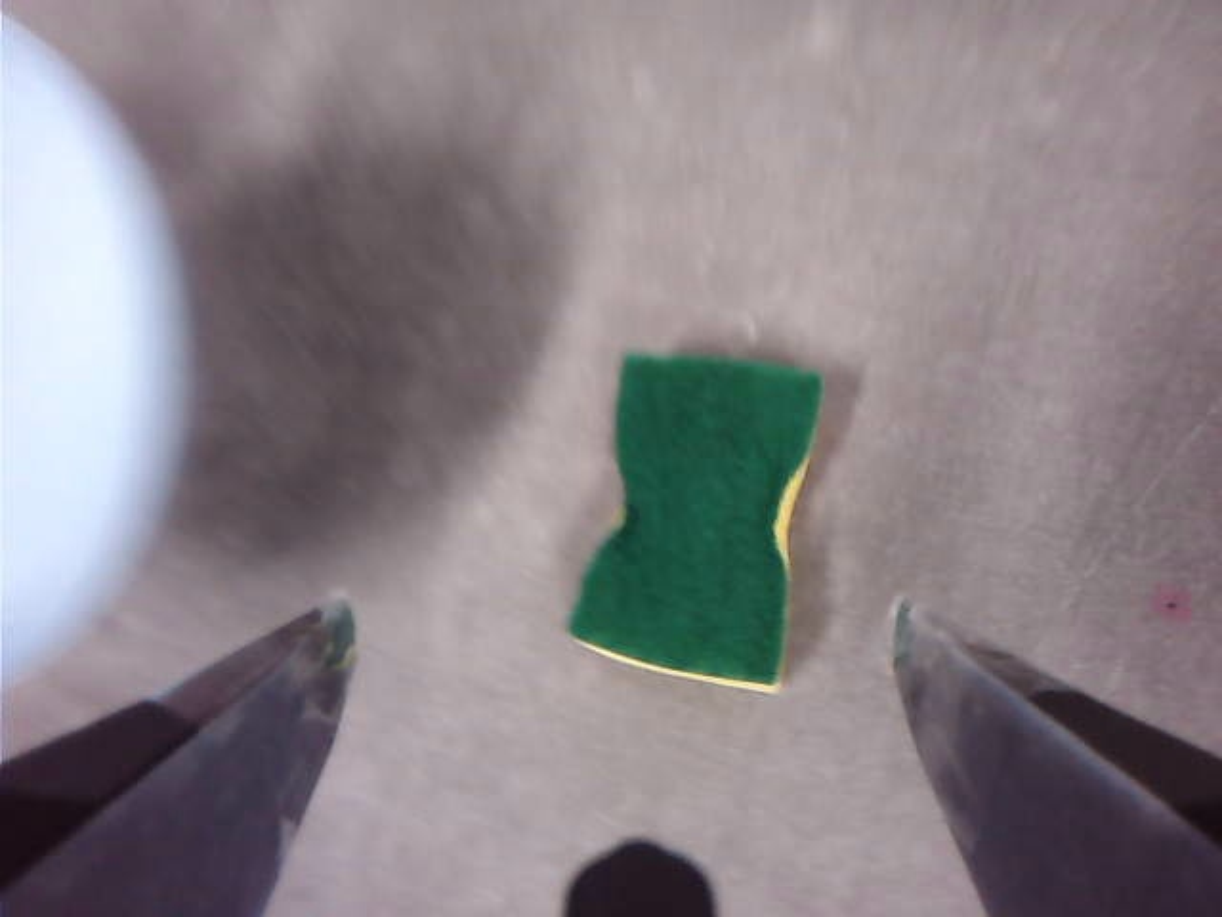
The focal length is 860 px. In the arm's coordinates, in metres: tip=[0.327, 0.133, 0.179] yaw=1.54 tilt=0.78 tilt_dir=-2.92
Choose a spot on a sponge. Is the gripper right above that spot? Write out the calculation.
Sponge: pixel (684, 591)
Going straight down, the gripper lands at: (737, 714)
Error right in the image ≈ -0.011 m
Error up in the image ≈ 0.033 m
Image right, in the arm's axes = (cos(yaw), sin(yaw)) = (cos(1.54), sin(1.54)) = (0.031, 1.000)
Image up, in the arm's axes = (-sin(yaw), cos(yaw)) = (-1.000, 0.031)
Move = error right * image right + error up * image up = -0.011 * (0.031, 1.000) + 0.033 * (-1.000, 0.031) = (-0.033, -0.010) m
Goal = tip + move = (0.327, 0.133) + (-0.033, -0.010) = (0.294, 0.123) m
Distance to move = sqrt((-0.033)^2 + (-0.010)^2) = 0.034 m
Lined up (within 0.02 m)? 0.034 >= 0.02, so no
